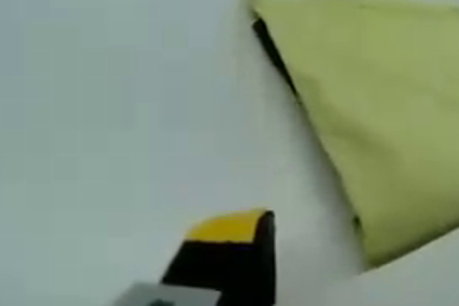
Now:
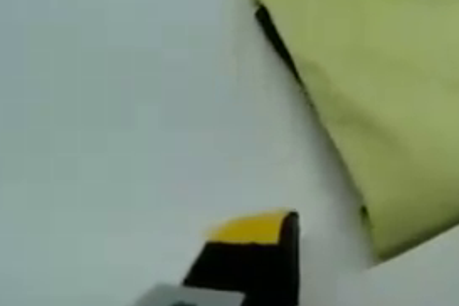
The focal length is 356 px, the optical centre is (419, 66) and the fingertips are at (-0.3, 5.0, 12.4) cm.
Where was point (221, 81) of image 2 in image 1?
[218, 91]
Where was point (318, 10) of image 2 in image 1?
[314, 23]
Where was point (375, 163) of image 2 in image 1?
[368, 175]
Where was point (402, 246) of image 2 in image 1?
[392, 255]
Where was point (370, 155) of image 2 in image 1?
[363, 167]
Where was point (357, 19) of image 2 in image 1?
[352, 32]
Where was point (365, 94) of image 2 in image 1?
[359, 107]
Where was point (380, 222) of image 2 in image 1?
[371, 232]
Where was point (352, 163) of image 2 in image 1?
[345, 175]
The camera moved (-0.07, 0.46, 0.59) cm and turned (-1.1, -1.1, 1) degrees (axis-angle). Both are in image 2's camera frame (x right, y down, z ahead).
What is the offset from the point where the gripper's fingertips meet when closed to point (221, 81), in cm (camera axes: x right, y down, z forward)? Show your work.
In image 1: (218, 91)
Lens distortion: too large to triangulate
Depth ~ 17.0 cm
Right of the camera ~ -10.7 cm
Down from the camera ~ 0.8 cm
Offset = (right, down, depth) - fingertips = (-10.7, 0.8, 17.0) - (-0.3, 5.0, 12.4) = (-10.4, -4.2, 4.6) cm
Between the fingers? no
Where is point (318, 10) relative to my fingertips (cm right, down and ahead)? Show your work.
In image 1: (314, 23)
Lens distortion: small
Without the rotation = (314, 23) rotated by (1.1, 1.1, -1) degrees = (320, 18)
Shift in y = 18 - 10 = 8 px, too small to triangulate
Depth ~ 24.9 cm
Right of the camera ~ -7.3 cm
Down from the camera ~ -4.0 cm
Offset = (right, down, depth) - fingertips = (-7.3, -4.0, 24.9) - (-0.3, 5.0, 12.4) = (-7.0, -9.0, 12.5) cm
Between the fingers? no
